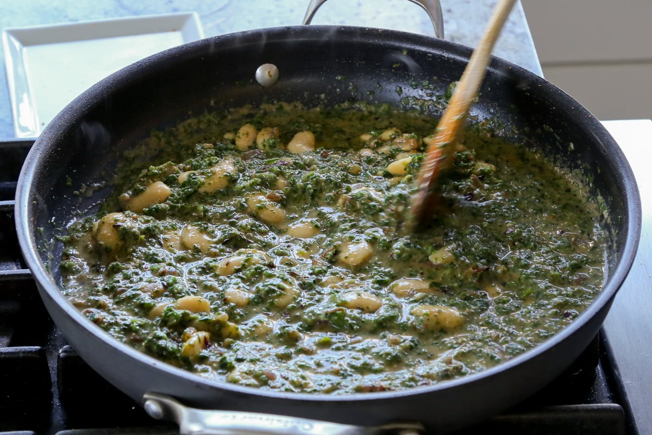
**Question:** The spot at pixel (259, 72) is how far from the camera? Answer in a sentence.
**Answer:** Measured from the camera, the spot at pixel (259, 72) is 59.6 cm away.

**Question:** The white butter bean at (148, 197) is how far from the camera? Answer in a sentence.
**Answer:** Measured from the camera, the white butter bean at (148, 197) is 53.4 cm away.

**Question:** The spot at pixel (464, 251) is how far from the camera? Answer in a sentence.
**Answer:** Measured from the camera, the spot at pixel (464, 251) is 50.6 cm away.

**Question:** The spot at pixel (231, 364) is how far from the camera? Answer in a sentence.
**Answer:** Measured from the camera, the spot at pixel (231, 364) is 44.7 cm away.

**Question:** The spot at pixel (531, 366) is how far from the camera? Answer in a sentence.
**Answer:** Measured from the camera, the spot at pixel (531, 366) is 39.9 cm away.

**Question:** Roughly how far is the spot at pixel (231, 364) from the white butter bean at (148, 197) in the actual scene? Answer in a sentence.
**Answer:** Measured in 3D, the distance from the spot at pixel (231, 364) to the white butter bean at (148, 197) is 12.4 cm.

